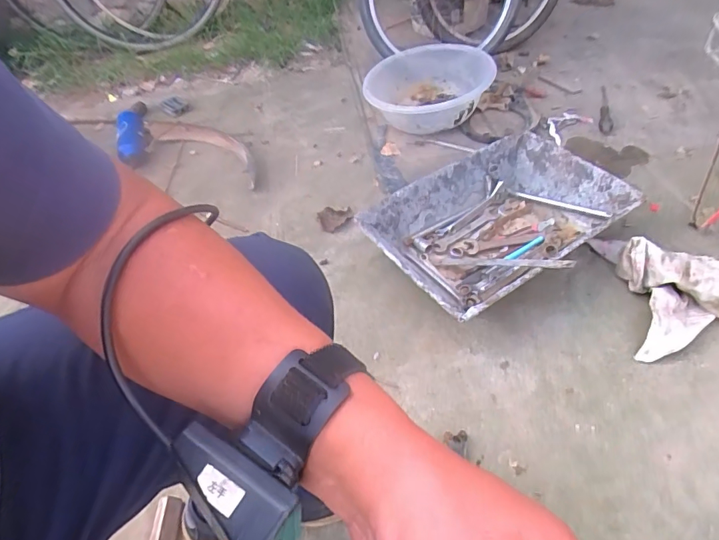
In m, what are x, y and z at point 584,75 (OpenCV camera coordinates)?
(0.613, -0.532, 1.250)

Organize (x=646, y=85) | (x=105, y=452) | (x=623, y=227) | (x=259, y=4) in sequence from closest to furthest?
1. (x=105, y=452)
2. (x=623, y=227)
3. (x=646, y=85)
4. (x=259, y=4)

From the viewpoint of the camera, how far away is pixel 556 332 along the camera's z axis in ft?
2.60

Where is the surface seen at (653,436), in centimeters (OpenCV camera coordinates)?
(42.4, 24.0, 66.1)

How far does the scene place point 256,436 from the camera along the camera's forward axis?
0.22m

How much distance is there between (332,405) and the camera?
216mm

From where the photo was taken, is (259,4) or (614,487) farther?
(259,4)

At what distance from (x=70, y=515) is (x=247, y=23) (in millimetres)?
1880

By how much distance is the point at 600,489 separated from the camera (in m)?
0.63

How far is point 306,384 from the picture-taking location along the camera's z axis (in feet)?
0.71

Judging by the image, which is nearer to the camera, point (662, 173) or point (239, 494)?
point (239, 494)

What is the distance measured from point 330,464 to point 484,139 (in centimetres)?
104.5

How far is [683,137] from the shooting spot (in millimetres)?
1074

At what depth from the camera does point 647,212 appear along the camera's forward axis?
926mm

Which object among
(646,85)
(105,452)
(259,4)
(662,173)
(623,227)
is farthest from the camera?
(259,4)

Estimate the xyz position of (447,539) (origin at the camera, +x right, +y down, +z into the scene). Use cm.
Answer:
(3.3, 10.2, 17.5)

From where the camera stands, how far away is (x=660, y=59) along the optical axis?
1.22 meters

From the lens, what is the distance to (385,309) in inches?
33.66

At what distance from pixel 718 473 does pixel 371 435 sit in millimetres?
661

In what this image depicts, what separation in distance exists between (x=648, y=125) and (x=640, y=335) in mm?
615

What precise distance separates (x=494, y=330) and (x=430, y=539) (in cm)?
67.1

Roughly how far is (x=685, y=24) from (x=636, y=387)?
3.512 feet

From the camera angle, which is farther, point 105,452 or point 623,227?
point 623,227
